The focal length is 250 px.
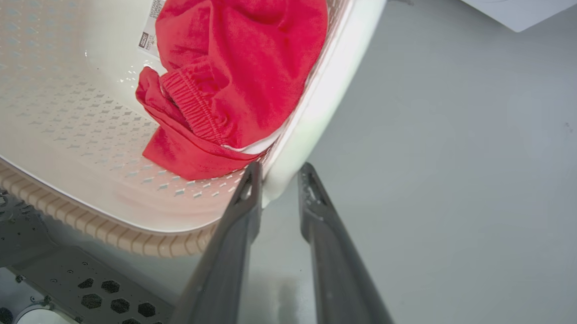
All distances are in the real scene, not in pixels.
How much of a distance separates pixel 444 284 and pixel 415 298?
0.039 m

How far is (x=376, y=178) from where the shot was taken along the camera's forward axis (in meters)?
0.301

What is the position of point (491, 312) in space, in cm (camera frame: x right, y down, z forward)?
(26.3, 19.6, 32.3)

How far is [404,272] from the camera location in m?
0.319

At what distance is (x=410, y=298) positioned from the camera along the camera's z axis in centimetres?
32.1

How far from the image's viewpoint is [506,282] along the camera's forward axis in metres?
0.317

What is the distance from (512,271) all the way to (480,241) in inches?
2.52

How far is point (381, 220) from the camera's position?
309 millimetres

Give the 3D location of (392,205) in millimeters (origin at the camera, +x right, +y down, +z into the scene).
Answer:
(126, 53, 306)

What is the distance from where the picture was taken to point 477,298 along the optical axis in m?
0.319

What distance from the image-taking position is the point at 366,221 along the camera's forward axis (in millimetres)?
308

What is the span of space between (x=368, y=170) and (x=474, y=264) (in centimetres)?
18.0

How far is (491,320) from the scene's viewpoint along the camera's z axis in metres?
0.326

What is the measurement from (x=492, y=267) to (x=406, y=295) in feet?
0.365

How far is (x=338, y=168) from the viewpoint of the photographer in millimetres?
296

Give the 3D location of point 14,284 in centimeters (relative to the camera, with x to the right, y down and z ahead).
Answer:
(-40.4, 18.3, 32.3)
